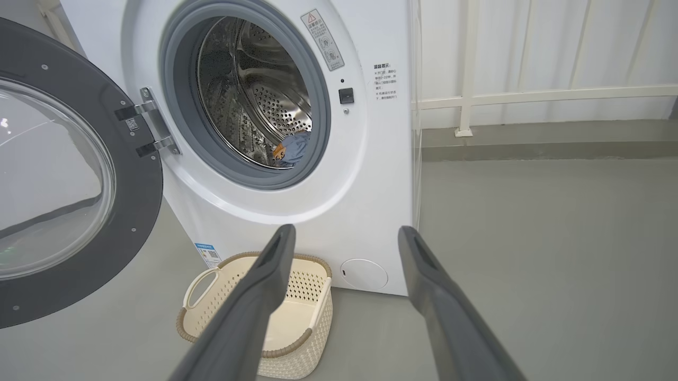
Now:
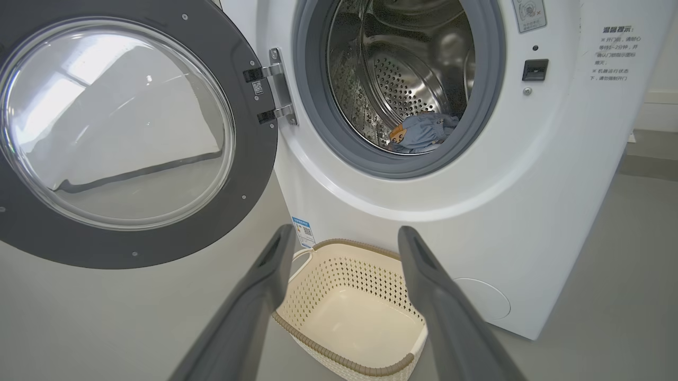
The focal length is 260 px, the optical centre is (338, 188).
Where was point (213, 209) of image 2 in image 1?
[99, 248]
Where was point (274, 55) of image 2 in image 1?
[145, 93]
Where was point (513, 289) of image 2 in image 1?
[381, 258]
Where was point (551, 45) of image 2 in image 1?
[351, 78]
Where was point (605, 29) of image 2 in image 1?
[375, 66]
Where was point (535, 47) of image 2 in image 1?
[342, 80]
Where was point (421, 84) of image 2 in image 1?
[298, 108]
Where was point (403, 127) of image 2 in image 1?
[283, 145]
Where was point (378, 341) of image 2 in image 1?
[289, 335]
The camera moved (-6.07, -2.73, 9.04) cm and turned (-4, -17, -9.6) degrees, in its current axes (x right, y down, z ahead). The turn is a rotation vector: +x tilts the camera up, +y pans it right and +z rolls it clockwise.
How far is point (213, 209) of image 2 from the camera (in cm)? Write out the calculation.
Match in image 1: (99, 248)
Lens distortion: too large to triangulate
Depth ≈ 47.5 cm
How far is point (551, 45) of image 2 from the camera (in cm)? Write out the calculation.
Match in image 1: (351, 78)
Lens distortion: too large to triangulate
Depth ≈ 25.3 cm
